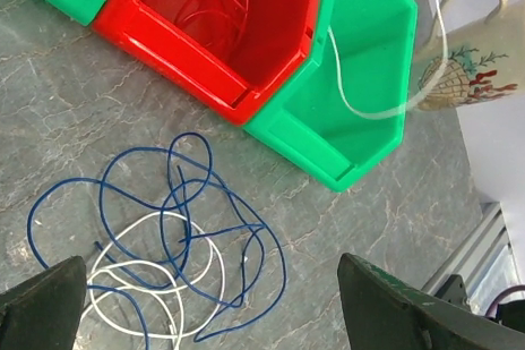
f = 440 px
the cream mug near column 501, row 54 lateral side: Right.
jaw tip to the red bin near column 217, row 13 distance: 26.1 cm.
